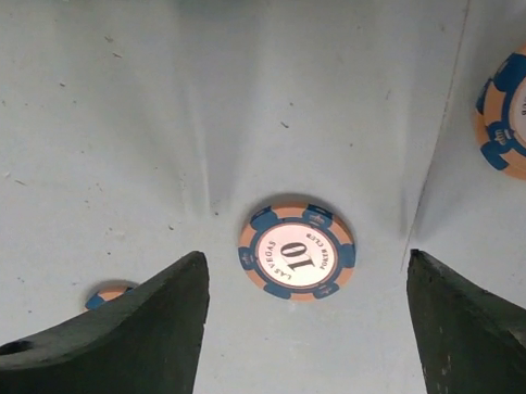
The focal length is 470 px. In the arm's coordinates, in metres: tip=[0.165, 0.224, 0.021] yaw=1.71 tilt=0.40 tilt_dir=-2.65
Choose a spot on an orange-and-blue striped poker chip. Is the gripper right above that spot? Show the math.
Orange-and-blue striped poker chip: at (297, 249)
Where the gripper would land: (311, 244)
Error right in the picture ≈ -0.005 m
Error up in the picture ≈ -0.002 m
Picture right, in the arm's axes = (cos(yaw), sin(yaw)) = (cos(1.71), sin(1.71)) = (-0.139, 0.990)
Picture up, in the arm's axes = (-sin(yaw), cos(yaw)) = (-0.990, -0.139)
Move = error right * picture right + error up * picture up = -0.005 * (-0.139, 0.990) + (-0.002) * (-0.990, -0.139) = (0.003, -0.005) m
New position = tip + move = (0.165, 0.224) + (0.003, -0.005) = (0.168, 0.219) m
Length of the move = sqrt(0.003^2 + (-0.005)^2) = 0.006 m
Lined up (within 0.02 m)? 0.006 < 0.02, so yes
